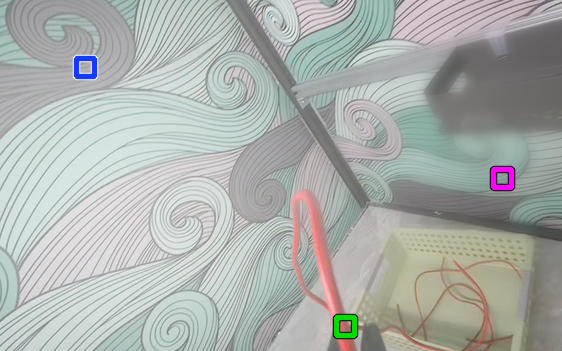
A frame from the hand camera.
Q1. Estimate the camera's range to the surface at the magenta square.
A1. 56.2 cm.

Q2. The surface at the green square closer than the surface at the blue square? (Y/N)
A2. Y.

